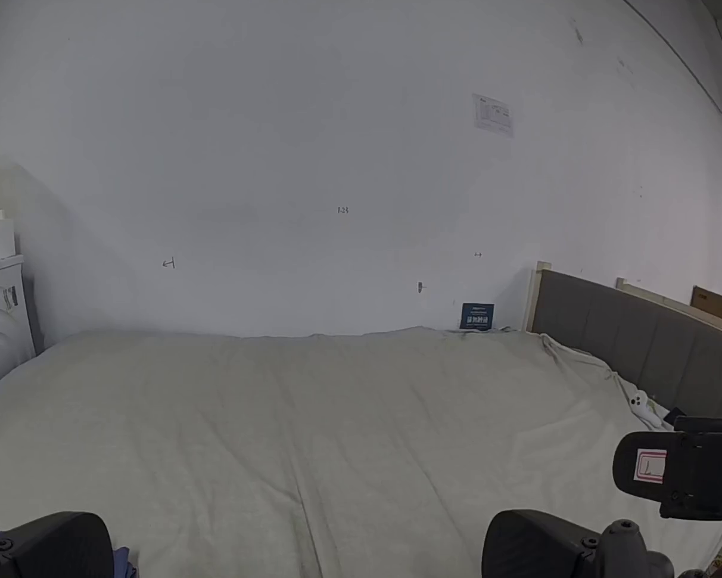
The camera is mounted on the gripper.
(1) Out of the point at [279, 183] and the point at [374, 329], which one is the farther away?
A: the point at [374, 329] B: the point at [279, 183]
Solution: A
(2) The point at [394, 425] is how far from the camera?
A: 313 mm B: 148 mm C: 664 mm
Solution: C
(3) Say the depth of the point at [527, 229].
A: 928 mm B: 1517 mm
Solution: B
